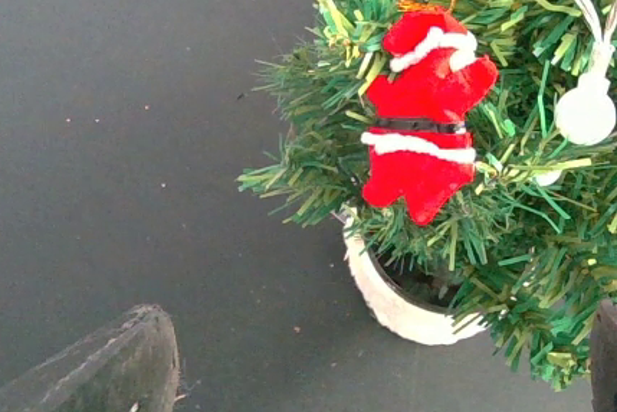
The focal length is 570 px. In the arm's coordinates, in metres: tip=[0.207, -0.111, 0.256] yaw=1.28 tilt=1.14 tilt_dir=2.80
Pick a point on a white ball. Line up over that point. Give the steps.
White ball: at (584, 113)
Spot straight below the gripper: below the image
Gap right in the image ≈ 0.051 m
Gap up in the image ≈ 0.062 m
Image right, in the arm's axes = (cos(yaw), sin(yaw)) = (cos(1.28), sin(1.28)) = (0.287, 0.958)
Image up, in the arm's axes = (-sin(yaw), cos(yaw)) = (-0.958, 0.287)
Move = gap right · image right + gap up · image up = 0.051 · (0.287, 0.958) + 0.062 · (-0.958, 0.287) = (-0.045, 0.067) m
Target = tip + move = (0.207, -0.111) + (-0.045, 0.067) = (0.162, -0.044) m
Distance to move = √((-0.045)² + 0.067²) = 0.081 m
Lined up to begin with (within 0.02 m)? 0.081 ≥ 0.02, so no
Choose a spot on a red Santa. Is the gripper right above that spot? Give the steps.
Red Santa: at (420, 153)
Spot straight below the gripper: below the image
Gap right in the image ≈ 0.011 m
Gap up in the image ≈ 0.058 m
Image right, in the arm's axes = (cos(yaw), sin(yaw)) = (cos(1.28), sin(1.28)) = (0.287, 0.958)
Image up, in the arm's axes = (-sin(yaw), cos(yaw)) = (-0.958, 0.287)
Move = gap right · image right + gap up · image up = 0.011 · (0.287, 0.958) + 0.058 · (-0.958, 0.287) = (-0.052, 0.027) m
Target = tip + move = (0.207, -0.111) + (-0.052, 0.027) = (0.155, -0.084) m
Distance to move = √((-0.052)² + 0.027²) = 0.059 m
Lined up (within 0.02 m)? 0.059 ≥ 0.02, so no
